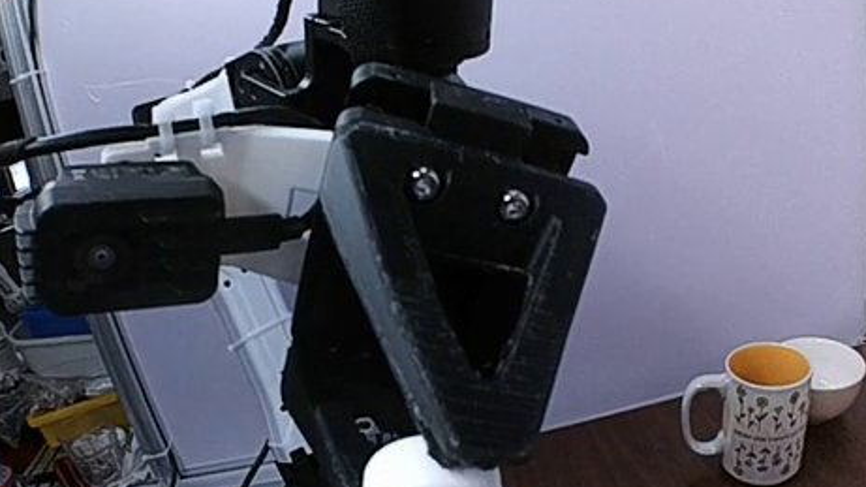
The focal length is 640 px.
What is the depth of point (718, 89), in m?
0.652
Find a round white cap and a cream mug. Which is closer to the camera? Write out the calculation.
Round white cap: pixel (404, 476), depth ≈ 10.4 cm
Cream mug: pixel (784, 386), depth ≈ 50.6 cm
Depths: 10.4 < 50.6
Answer: round white cap
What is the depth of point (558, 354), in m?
0.122
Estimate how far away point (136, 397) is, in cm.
72.0
